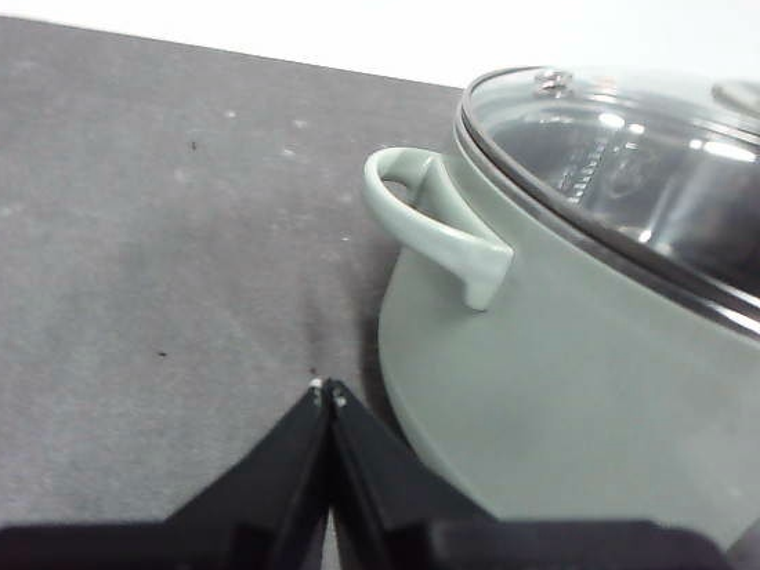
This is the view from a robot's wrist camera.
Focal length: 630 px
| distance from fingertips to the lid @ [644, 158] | 0.277m |
